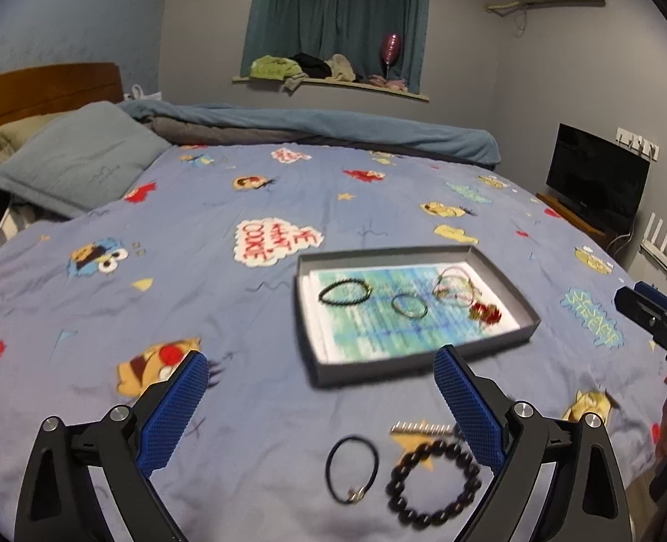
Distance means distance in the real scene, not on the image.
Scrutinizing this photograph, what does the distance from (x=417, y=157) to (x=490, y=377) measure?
1.132 meters

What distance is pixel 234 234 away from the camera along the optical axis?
473 millimetres

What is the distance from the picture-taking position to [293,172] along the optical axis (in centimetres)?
79.1

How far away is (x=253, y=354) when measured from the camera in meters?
0.283

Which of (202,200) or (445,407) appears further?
(202,200)

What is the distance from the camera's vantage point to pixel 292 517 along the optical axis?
154 mm

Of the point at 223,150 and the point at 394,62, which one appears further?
the point at 394,62

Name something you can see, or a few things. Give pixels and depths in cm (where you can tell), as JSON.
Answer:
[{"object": "red charm", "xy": [486, 313], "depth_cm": 35.3}, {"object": "dark bead bracelet", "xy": [344, 292]}, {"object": "pinkish chain", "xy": [455, 285]}, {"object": "thin ring bracelet", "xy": [409, 306]}, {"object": "black cord bracelet", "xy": [353, 475]}, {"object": "cartoon-print bedsheet", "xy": [183, 319], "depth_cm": 30.5}]

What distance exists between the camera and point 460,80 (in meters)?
1.942

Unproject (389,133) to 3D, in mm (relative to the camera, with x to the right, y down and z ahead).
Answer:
(253, -612, 1159)

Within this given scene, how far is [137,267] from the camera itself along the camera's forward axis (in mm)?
362

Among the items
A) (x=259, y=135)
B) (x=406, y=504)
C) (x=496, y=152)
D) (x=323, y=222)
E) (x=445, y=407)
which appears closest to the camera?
(x=406, y=504)

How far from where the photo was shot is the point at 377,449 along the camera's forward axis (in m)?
0.208

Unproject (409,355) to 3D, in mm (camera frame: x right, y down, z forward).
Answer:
(72, 79, 255)

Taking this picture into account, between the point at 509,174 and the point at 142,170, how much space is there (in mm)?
2439

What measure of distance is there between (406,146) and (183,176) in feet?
3.047

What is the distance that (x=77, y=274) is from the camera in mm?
321

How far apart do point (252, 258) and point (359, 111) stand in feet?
7.074
